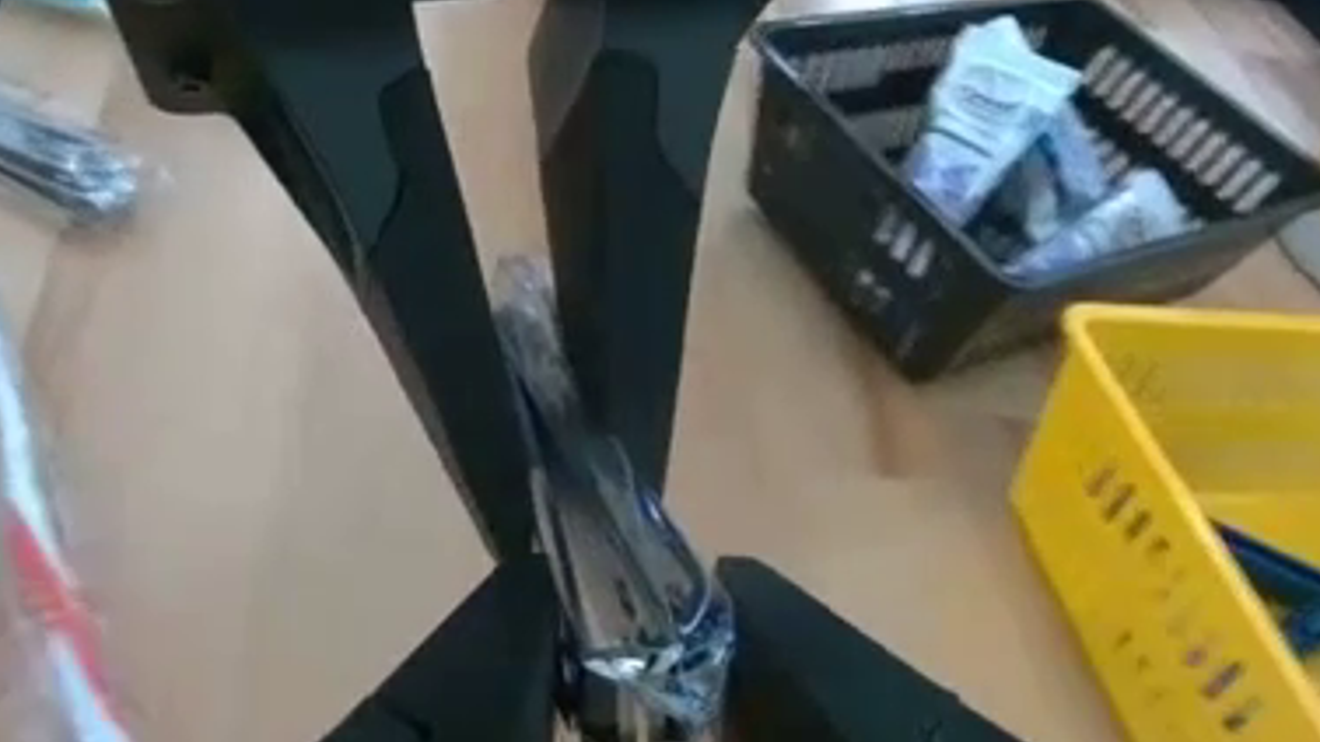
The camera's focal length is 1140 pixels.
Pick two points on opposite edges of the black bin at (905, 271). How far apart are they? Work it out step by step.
Physical span ≈ 16.6 cm
Edges: (759, 208), (1303, 154)
Span in the image = √((1303 - 759)² + (208 - 154)²) = 547 px
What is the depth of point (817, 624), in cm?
8.9
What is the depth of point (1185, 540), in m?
0.221
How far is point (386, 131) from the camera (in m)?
0.117
